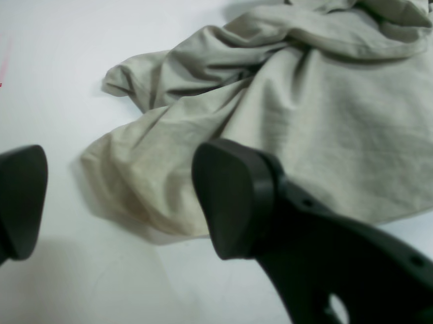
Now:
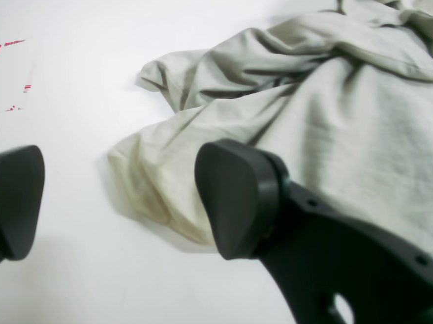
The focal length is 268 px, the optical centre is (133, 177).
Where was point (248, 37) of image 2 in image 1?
[207, 35]
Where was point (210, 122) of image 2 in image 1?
[178, 118]
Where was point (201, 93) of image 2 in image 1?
[169, 92]
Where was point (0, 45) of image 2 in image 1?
out of view
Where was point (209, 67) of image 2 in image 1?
[173, 66]
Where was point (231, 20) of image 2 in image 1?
[200, 16]
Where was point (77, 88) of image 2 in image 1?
[49, 86]
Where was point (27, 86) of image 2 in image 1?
out of view
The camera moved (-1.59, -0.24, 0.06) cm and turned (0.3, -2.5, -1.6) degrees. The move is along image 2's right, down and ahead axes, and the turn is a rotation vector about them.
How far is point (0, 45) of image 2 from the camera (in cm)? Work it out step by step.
Match in image 1: out of view, so can't triangulate
Depth ≈ 39.3 cm
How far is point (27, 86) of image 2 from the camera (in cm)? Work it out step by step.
Match in image 1: out of view, so can't triangulate
Depth ≈ 33.0 cm
